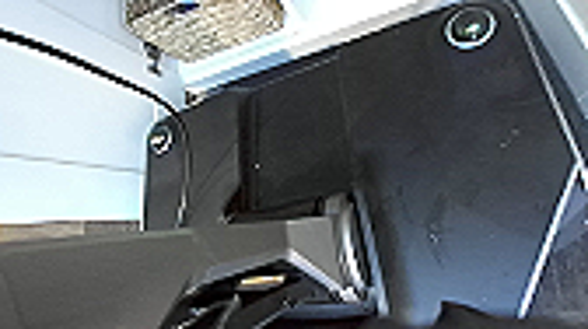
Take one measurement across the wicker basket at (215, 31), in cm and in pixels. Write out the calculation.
True span ≈ 33.2 cm
Edge pixels: (131, 31), (278, 31)
Apparent span = 278 - 131 = 147 px
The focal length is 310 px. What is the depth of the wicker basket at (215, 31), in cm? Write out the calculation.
Depth = focal length · true span / apparent span = 310 · 33.2 / 147 = 70.0 cm
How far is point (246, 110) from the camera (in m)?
0.560
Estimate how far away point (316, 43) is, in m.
0.742
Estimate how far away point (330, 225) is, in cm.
31.5
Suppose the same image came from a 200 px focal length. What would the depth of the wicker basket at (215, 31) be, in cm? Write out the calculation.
Depth = focal length · true span / apparent span = 200 · 33.2 / 147 = 45.2 cm
